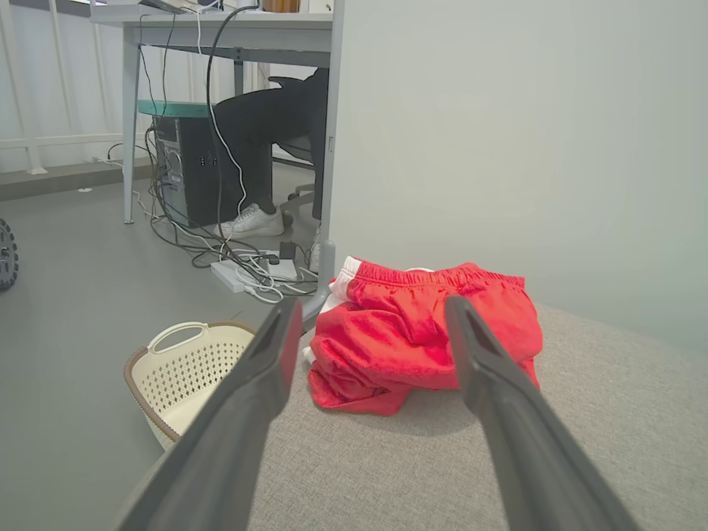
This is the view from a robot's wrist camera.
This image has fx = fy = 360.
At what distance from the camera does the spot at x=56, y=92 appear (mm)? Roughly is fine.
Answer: 1656 mm
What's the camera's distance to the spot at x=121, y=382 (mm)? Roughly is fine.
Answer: 851 mm
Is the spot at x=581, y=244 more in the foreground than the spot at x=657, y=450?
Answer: nope
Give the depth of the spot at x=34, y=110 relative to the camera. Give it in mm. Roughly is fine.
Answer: 1618 mm
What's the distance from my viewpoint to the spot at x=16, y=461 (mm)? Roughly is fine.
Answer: 650 mm
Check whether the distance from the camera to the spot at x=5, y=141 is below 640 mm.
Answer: nope
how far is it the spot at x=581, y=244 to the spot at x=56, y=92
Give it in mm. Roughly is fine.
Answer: 2128 mm
